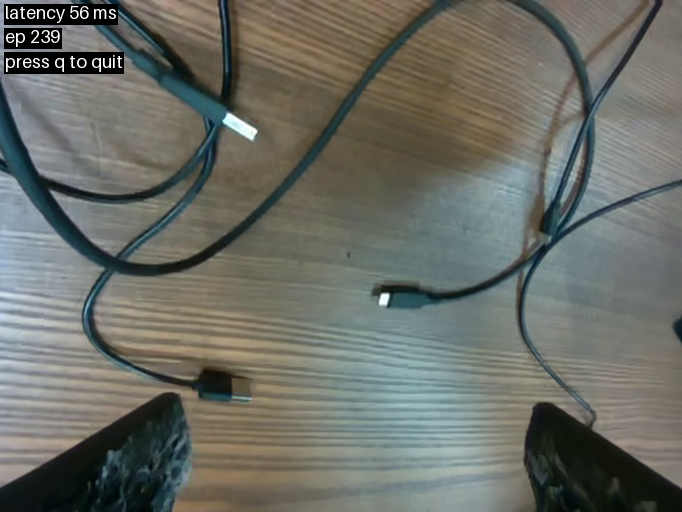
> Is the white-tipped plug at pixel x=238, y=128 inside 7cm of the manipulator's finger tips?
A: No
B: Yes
A
